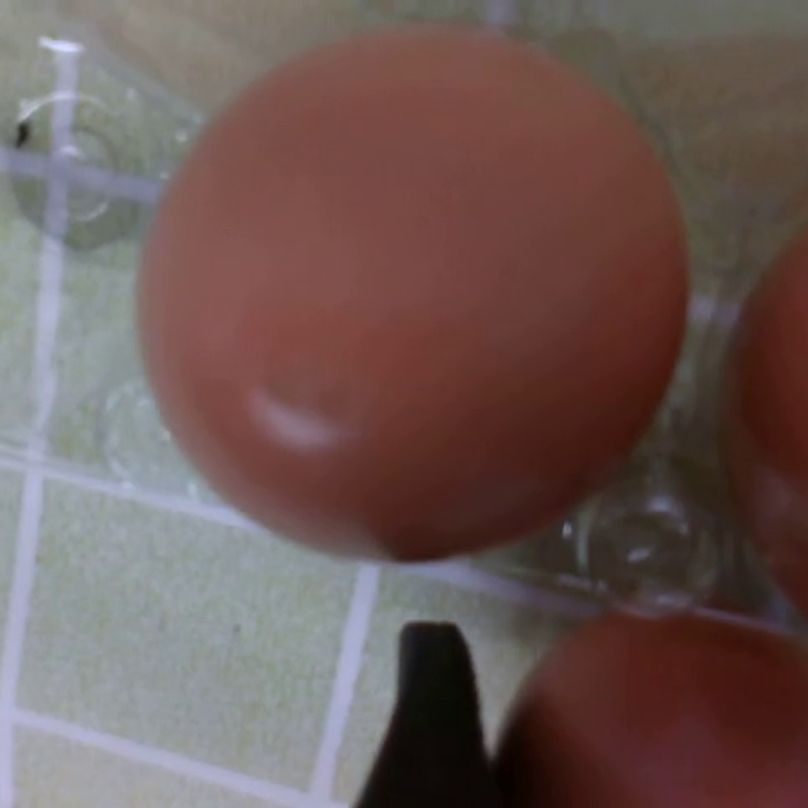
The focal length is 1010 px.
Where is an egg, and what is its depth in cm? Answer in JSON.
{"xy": [413, 285], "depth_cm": 7.0}
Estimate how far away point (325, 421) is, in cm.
7.1
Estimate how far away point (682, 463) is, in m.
0.117
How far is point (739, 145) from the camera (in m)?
0.104
